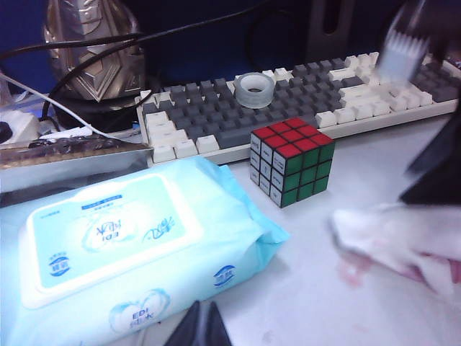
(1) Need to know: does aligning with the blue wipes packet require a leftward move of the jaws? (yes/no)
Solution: Yes
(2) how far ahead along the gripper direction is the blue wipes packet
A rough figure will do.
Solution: About 3 in
